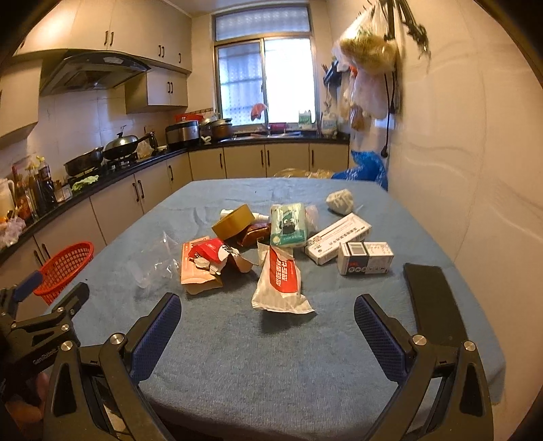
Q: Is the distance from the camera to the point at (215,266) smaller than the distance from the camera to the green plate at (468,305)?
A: not in view
